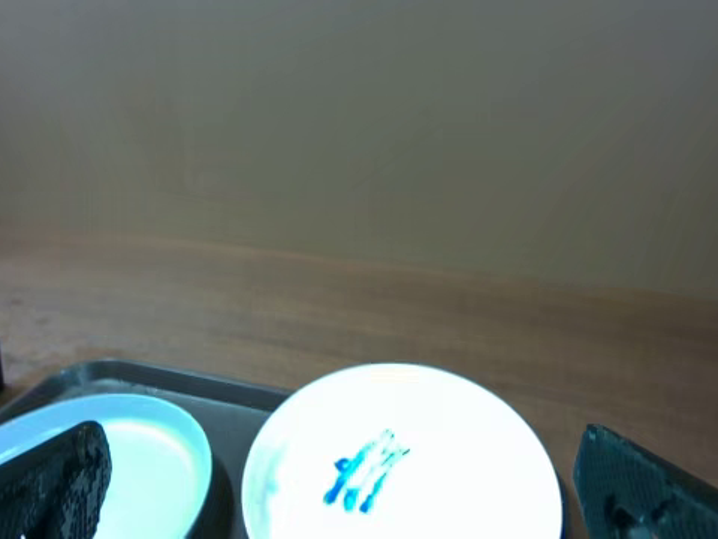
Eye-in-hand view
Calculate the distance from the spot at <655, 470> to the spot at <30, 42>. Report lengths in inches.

34.9 inches

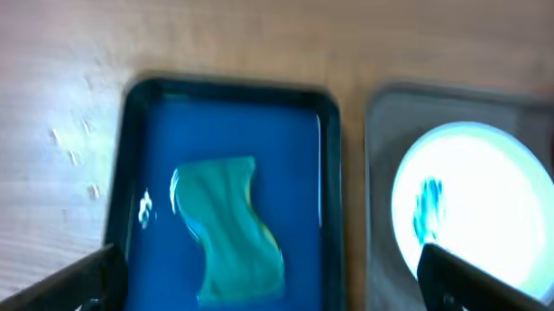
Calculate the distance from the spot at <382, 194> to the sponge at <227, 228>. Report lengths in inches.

6.3 inches

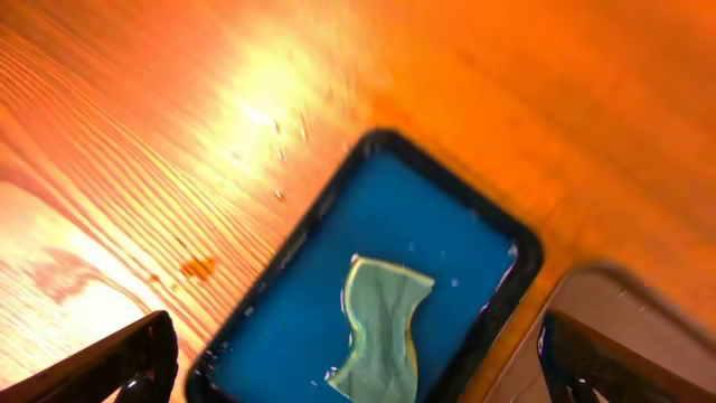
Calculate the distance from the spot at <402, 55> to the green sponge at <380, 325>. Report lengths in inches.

10.0 inches

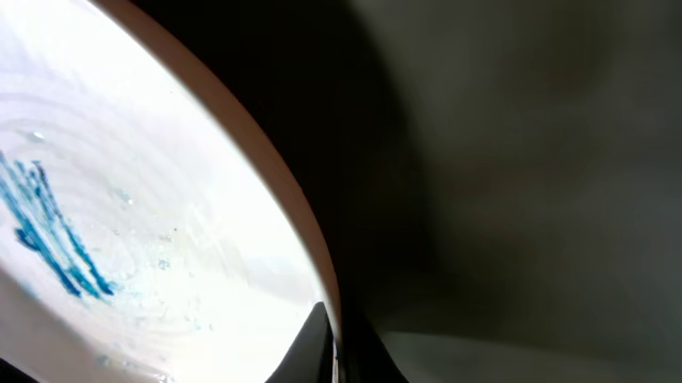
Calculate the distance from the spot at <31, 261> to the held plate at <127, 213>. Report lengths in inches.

2.7 inches

